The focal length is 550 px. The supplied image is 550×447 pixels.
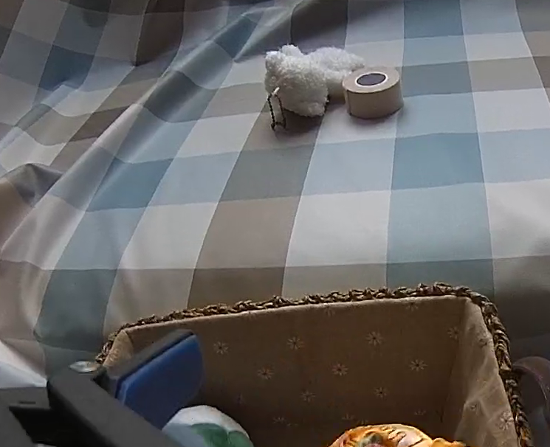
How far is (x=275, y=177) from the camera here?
15.92 inches

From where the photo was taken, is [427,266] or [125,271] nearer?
[427,266]

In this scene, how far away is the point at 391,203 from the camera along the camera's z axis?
351 mm

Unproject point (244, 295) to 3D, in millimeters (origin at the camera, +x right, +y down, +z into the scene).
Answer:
(-19, 44, 338)

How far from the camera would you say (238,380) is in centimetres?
33.5

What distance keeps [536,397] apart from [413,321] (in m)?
0.08

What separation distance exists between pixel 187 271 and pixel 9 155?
0.29 m

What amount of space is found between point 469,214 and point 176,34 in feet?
1.62

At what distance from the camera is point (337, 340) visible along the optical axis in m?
0.31

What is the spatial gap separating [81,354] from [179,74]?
0.31 metres

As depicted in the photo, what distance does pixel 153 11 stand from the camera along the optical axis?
2.210ft

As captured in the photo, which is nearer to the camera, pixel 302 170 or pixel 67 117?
pixel 302 170

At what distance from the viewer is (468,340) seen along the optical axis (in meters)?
0.27

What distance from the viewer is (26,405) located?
91 mm

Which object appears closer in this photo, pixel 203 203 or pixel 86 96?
pixel 203 203

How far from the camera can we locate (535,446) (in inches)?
8.28

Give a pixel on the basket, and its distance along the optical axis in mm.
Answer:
(339, 364), 316 mm

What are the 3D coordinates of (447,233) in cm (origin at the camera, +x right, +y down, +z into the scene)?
(10.3, 0.6, 31.9)
